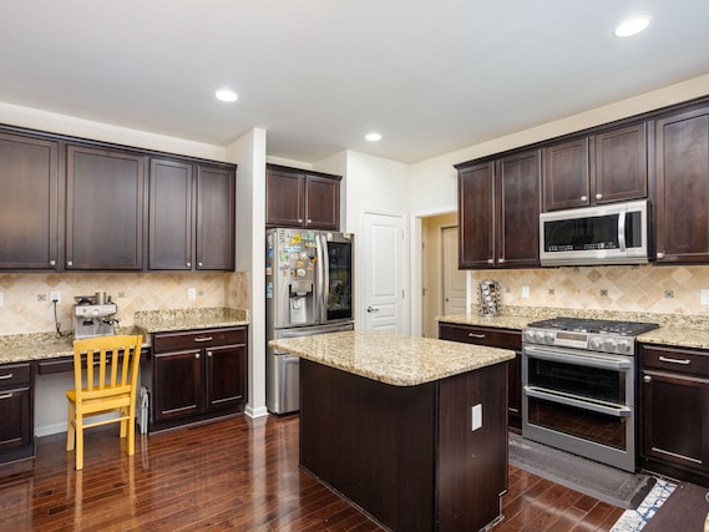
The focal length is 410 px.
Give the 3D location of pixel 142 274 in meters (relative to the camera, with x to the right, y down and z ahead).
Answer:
(-2.10, 0.09, 4.07)

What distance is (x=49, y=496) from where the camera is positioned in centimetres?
256

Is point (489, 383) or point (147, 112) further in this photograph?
point (147, 112)

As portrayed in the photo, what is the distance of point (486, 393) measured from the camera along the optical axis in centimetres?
223

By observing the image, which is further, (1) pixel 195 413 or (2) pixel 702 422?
(1) pixel 195 413

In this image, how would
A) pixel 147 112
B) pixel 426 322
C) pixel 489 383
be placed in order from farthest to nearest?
1. pixel 426 322
2. pixel 147 112
3. pixel 489 383

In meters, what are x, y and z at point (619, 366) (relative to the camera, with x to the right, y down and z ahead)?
(1.80, 0.69, 2.81)

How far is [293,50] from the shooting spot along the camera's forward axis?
8.57ft

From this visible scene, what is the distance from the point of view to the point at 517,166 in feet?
12.5

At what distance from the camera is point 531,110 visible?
11.8ft

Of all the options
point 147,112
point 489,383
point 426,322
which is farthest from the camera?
point 426,322

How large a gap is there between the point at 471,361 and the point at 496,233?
2.20m

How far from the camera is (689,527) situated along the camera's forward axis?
1372 millimetres

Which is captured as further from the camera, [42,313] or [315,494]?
[42,313]

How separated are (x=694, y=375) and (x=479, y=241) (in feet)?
6.60

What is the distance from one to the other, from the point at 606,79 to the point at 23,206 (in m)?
4.48

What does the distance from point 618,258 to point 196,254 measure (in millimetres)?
3654

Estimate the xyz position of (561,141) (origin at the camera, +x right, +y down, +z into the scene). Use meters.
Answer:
(1.75, -1.06, 3.51)

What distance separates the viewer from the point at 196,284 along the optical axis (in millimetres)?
4398

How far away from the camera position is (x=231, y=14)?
225 cm

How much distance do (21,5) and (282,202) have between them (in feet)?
8.14

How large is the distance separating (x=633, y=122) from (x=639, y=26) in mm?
918

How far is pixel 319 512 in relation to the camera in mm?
2368
